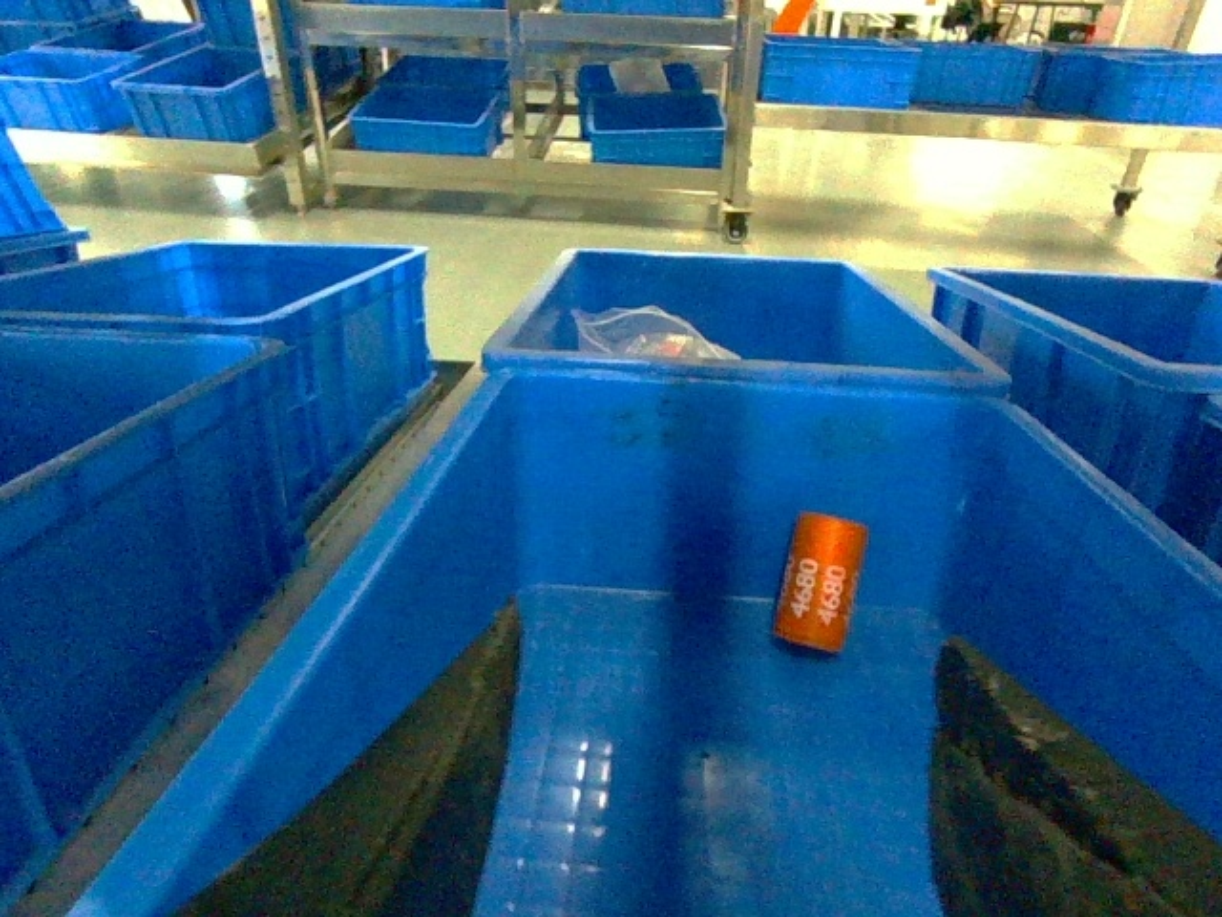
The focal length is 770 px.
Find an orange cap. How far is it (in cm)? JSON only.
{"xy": [821, 583], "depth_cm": 45.7}
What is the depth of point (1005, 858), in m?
0.073
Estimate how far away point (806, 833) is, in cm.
36.3
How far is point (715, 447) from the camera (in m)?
0.489
